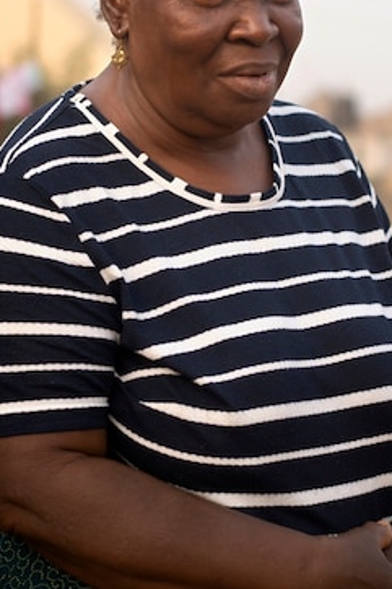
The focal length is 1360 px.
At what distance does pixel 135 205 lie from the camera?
1671 mm

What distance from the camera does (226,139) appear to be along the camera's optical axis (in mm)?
1798

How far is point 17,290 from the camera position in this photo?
1.59 metres

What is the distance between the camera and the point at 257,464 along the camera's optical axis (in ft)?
5.40

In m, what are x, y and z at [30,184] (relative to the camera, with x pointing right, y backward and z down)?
(-0.20, -1.63, -0.13)

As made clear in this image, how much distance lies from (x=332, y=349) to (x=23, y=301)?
1.31ft

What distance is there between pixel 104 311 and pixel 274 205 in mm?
303

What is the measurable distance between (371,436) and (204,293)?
0.31 metres

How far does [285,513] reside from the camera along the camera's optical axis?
66.0 inches

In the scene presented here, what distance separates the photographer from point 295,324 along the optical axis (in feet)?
5.55

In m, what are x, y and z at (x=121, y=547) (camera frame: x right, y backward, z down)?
(-0.09, -1.59, 0.30)

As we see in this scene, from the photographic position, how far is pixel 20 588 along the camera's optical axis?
170cm

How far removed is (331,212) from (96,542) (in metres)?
0.56

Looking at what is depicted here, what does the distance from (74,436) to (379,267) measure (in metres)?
0.53

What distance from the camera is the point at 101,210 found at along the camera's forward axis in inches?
64.6

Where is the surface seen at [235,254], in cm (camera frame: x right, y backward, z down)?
(5, -168, -5)

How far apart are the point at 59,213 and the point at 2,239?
0.07m

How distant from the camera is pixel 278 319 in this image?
1.68m
